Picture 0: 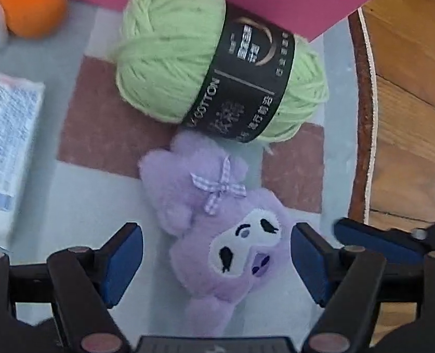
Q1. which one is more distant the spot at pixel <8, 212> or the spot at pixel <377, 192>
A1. The spot at pixel <377, 192>.

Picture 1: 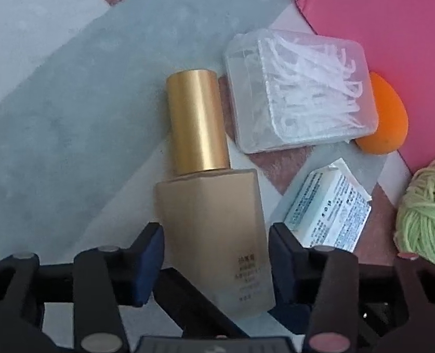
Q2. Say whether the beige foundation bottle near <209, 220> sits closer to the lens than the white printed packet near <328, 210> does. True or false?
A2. True.

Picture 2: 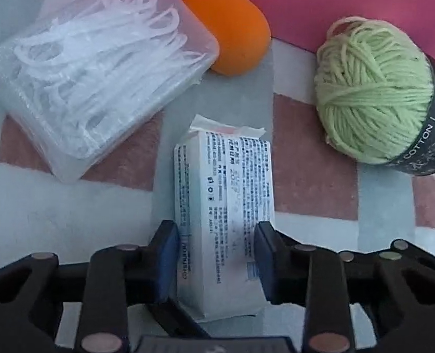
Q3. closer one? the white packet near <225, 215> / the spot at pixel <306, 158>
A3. The white packet near <225, 215>.

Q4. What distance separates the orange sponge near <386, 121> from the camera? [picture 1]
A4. Approximately 22.7 cm.

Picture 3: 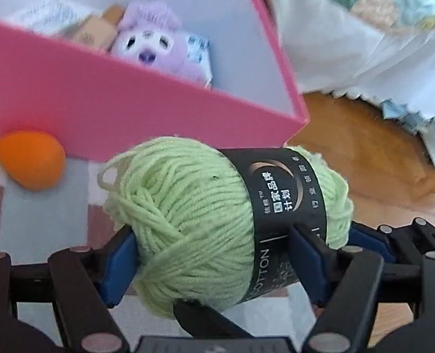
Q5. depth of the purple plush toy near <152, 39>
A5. Approximately 34.4 cm.

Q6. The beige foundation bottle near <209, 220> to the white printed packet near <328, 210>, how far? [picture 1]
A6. Approximately 8.8 cm.

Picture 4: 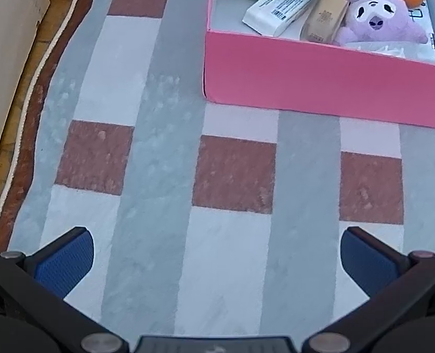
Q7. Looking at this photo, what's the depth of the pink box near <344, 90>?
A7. Approximately 32.7 cm.

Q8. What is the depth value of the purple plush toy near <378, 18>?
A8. Approximately 36.6 cm.

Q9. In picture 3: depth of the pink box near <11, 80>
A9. Approximately 20.7 cm.

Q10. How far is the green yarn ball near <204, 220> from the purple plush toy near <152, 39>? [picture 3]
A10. Approximately 26.0 cm.

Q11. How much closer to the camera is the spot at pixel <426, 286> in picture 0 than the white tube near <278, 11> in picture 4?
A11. 30.5 cm.

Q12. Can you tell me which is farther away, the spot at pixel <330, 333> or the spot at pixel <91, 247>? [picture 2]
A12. The spot at pixel <91, 247>.

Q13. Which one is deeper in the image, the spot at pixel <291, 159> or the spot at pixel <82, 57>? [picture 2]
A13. The spot at pixel <291, 159>.

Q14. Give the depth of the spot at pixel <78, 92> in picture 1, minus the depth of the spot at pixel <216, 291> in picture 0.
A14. -4.4 cm.

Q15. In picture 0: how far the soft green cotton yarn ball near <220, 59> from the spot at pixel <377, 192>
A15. Approximately 20.7 cm.

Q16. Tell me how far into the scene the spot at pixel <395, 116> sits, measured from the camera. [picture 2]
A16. Approximately 18.3 cm.

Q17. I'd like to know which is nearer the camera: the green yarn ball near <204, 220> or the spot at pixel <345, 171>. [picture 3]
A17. The green yarn ball near <204, 220>.

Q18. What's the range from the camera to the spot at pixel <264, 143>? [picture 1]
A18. Approximately 19.1 cm.

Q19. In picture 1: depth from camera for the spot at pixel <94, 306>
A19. Approximately 7.4 cm.

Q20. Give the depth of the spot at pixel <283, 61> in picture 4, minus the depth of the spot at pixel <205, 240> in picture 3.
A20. 16.1 cm.

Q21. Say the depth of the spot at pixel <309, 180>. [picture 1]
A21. Approximately 22.1 cm.

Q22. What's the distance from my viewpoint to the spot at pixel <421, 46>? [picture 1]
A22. Approximately 19.9 cm.

